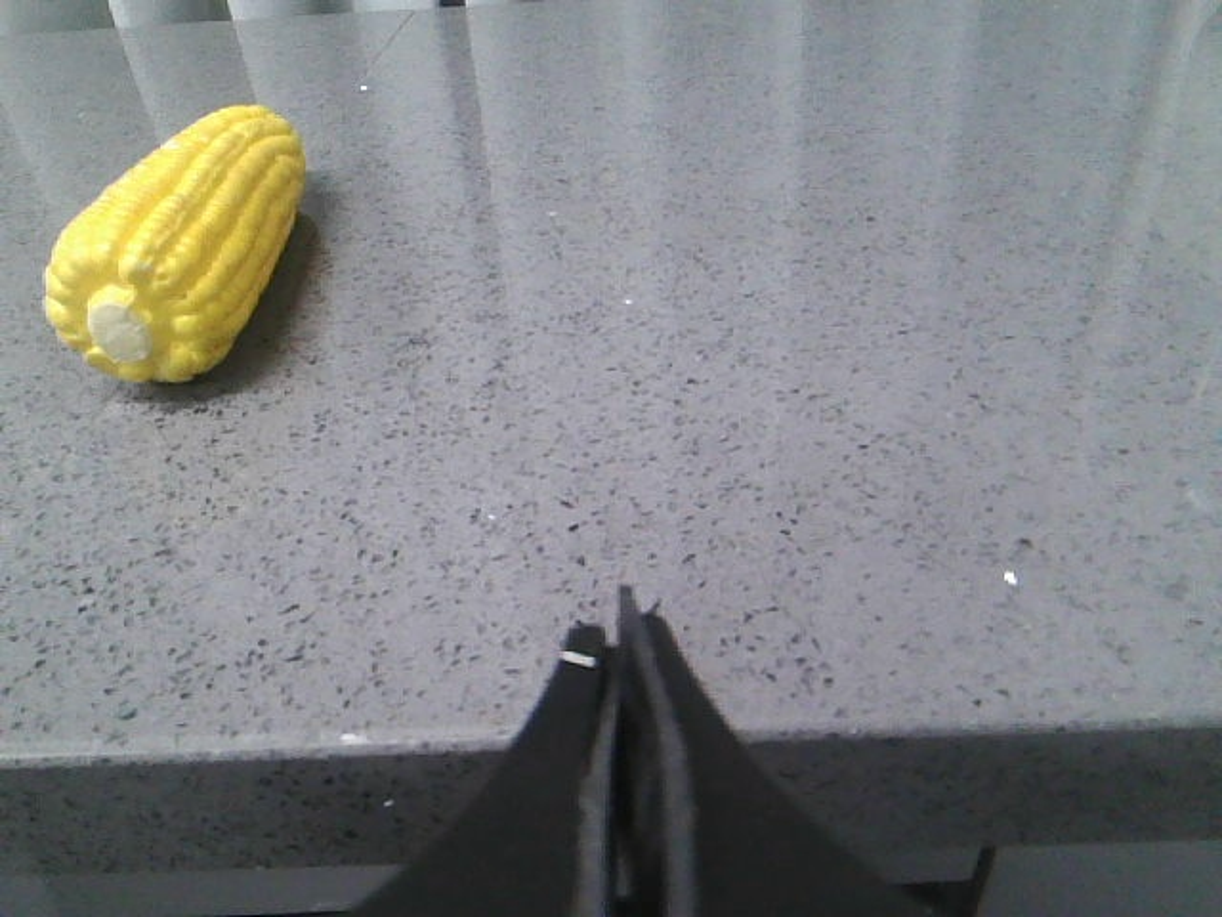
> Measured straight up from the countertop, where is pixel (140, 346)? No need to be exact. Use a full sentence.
Measured up from the countertop, pixel (140, 346) is at 22 millimetres.
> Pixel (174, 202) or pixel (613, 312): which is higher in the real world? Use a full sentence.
Of pixel (174, 202) and pixel (613, 312), pixel (174, 202) is higher.
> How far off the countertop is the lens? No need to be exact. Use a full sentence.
The camera is 142 millimetres above the countertop.
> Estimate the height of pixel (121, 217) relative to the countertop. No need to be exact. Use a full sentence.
Measured up from the countertop, pixel (121, 217) is at 48 millimetres.
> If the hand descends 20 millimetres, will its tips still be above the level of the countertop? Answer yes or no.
yes
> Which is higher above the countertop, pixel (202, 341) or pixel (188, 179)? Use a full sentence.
Of pixel (202, 341) and pixel (188, 179), pixel (188, 179) is higher.
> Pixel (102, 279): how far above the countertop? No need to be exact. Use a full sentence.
Relative to the countertop, the height of pixel (102, 279) is 39 millimetres.
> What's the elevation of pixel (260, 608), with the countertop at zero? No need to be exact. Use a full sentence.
Relative to the countertop, the height of pixel (260, 608) is 0 millimetres.
